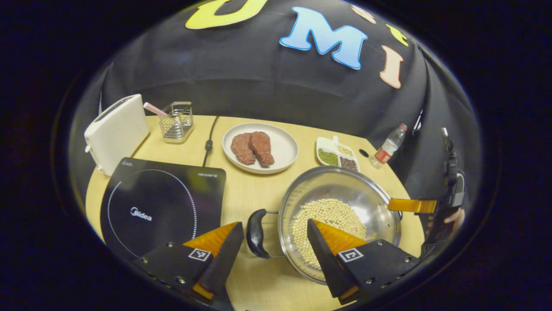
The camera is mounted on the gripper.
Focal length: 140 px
Operator: distance camera the steel pot near x=345, y=190
A. 42.0 centimetres B. 28.0 centimetres
Robot: B
Operator: Please determine how far apart the spot at x=270, y=132 and the steel pot near x=345, y=190 are.
A. 12.8 centimetres B. 29.7 centimetres C. 8.4 centimetres D. 19.5 centimetres
Robot: B
Operator: Distance from camera to the spot at x=241, y=106 minus distance to the spot at x=199, y=195: what is it?
A. 14.2 centimetres B. 31.0 centimetres
Robot: B
Operator: What's the camera depth reading for the spot at x=179, y=124?
A. 29.7 centimetres B. 8.9 centimetres C. 16.2 centimetres
Robot: A
